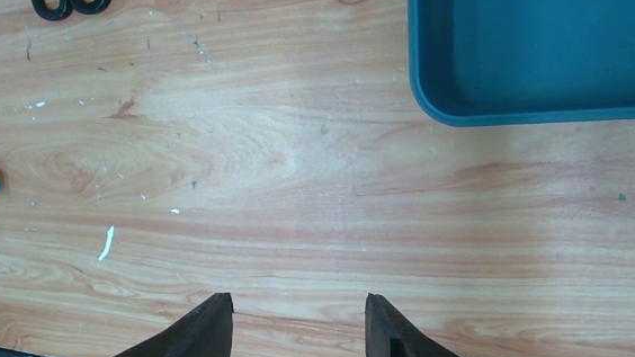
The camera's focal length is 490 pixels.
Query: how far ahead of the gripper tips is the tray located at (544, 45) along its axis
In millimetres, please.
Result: 123
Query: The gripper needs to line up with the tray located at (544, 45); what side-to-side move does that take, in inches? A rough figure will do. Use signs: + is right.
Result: +4
